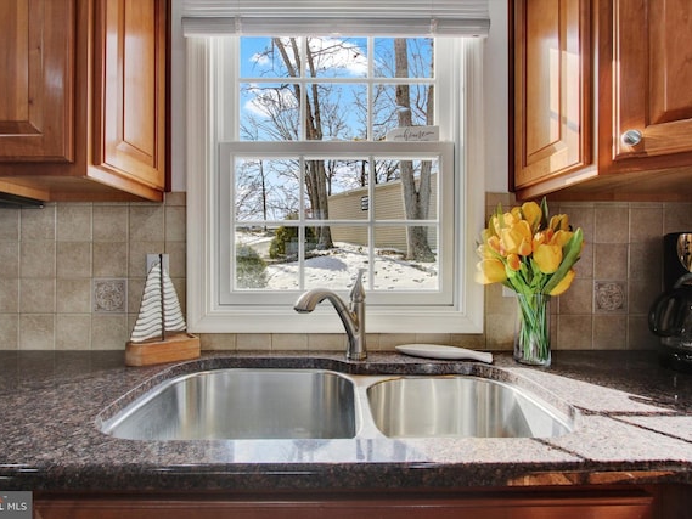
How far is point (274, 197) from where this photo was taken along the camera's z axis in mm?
1476

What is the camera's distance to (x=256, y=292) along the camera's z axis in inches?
56.8

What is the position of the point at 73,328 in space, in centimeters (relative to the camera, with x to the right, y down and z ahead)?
(-89, 23, 134)

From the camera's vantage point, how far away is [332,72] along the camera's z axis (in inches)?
59.1

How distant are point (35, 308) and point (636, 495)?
64.2 inches

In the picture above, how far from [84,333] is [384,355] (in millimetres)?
979

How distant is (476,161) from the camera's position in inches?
54.6

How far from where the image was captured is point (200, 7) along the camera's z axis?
1319mm

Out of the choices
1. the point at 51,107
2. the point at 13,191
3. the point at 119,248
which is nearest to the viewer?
the point at 51,107

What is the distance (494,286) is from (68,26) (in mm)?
1349

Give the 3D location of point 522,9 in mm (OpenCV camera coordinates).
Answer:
(561, -797, 1342)

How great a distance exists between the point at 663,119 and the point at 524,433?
31.6 inches

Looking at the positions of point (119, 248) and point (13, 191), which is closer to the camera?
point (13, 191)

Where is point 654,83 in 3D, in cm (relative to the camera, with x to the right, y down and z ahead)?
(68, -39, 94)

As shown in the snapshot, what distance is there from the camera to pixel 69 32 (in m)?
0.91

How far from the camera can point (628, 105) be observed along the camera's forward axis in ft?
3.11

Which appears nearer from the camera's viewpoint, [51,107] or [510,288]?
[51,107]

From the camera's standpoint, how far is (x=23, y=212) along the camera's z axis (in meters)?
1.33

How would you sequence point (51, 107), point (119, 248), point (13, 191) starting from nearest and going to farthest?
point (51, 107) → point (13, 191) → point (119, 248)

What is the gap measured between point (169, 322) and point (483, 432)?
0.97 meters

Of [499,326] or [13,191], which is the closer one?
[13,191]

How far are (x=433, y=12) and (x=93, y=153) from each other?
1096 mm

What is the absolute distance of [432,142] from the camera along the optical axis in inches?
57.1
